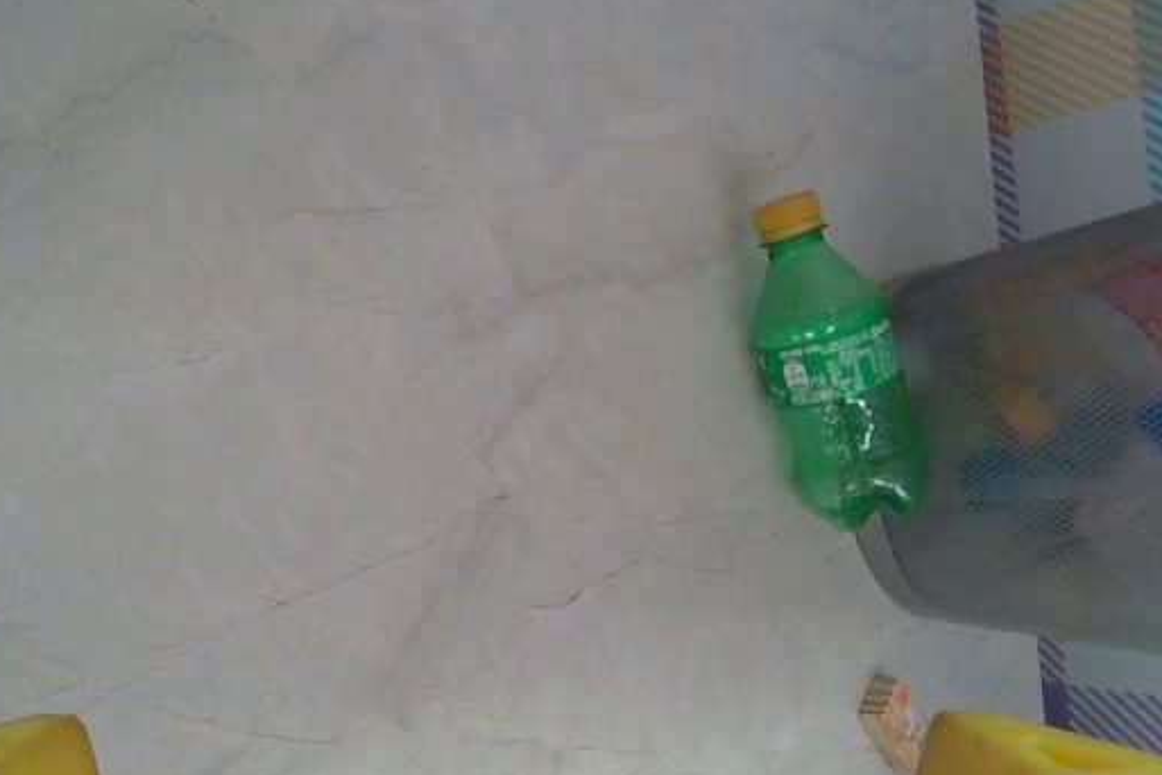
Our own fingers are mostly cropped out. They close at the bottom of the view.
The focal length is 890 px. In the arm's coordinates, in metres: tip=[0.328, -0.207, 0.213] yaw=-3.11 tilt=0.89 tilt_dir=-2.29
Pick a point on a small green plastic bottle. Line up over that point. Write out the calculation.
Small green plastic bottle: pixel (834, 381)
Spot straight below the gripper: (47, 643)
Error right in the picture ≈ 0.307 m
Error up in the picture ≈ 0.100 m
Picture right, in the arm's axes = (cos(yaw), sin(yaw)) = (cos(-3.11), sin(-3.11)) = (-1.000, -0.032)
Picture up, in the arm's axes = (-sin(yaw), cos(yaw)) = (0.032, -1.000)
Move = error right * picture right + error up * picture up = 0.307 * (-1.000, -0.032) + 0.100 * (0.032, -1.000) = (-0.304, -0.110) m
New position = tip + move = (0.328, -0.207) + (-0.304, -0.110) = (0.024, -0.317) m
Distance to move = sqrt((-0.304)^2 + (-0.110)^2) = 0.323 m
Lined up before the move (within 0.02 m)? 0.323 >= 0.02, so no
